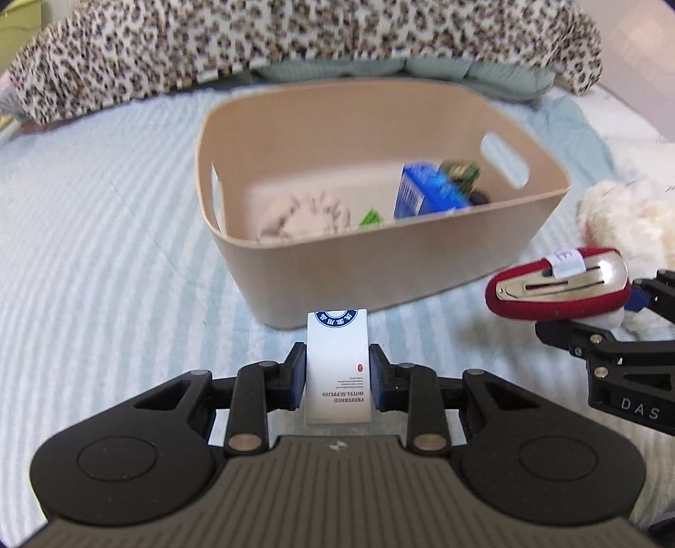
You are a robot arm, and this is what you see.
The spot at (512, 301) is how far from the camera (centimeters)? The depth is 14.9 cm.
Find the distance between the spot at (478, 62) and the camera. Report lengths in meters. Somewhere near 0.506 m.
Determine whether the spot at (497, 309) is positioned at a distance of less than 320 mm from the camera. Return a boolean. True
